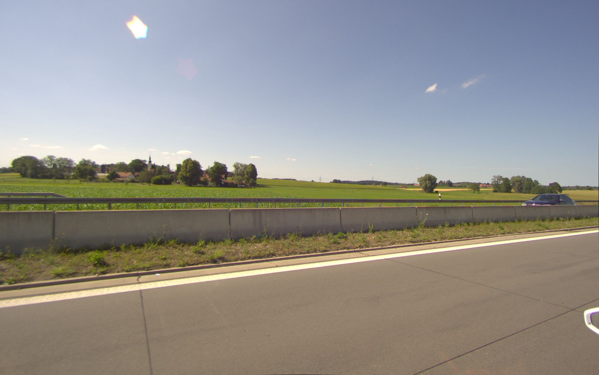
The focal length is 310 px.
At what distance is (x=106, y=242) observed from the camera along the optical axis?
631 centimetres

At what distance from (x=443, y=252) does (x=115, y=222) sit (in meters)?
7.65

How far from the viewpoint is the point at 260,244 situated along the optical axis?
7.28 meters

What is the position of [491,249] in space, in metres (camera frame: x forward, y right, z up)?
(8.03, 4.96, -1.50)

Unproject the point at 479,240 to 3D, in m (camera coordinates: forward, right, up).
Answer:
(9.53, 5.52, -1.51)

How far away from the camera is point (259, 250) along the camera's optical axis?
6888 mm

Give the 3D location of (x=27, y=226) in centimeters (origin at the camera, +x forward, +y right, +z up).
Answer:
(583, -521, -67)

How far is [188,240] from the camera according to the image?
7079 millimetres

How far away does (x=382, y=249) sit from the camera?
7.86 metres

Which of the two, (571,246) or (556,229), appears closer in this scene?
(571,246)

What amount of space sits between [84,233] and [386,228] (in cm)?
807

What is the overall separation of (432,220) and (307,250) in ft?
21.4

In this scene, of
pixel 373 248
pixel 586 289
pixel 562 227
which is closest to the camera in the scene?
pixel 586 289

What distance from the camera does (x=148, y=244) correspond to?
657cm

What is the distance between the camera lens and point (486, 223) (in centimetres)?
1248

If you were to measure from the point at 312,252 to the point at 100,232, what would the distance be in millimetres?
4601

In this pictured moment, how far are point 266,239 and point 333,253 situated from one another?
5.61 feet

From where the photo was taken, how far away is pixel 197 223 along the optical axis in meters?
7.38

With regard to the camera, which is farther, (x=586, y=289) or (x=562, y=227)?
(x=562, y=227)

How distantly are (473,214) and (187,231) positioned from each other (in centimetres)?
1171

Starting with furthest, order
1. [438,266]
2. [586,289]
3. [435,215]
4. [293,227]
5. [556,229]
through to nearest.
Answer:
[556,229], [435,215], [293,227], [438,266], [586,289]

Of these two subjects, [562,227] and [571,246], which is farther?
[562,227]

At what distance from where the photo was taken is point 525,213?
50.7 feet
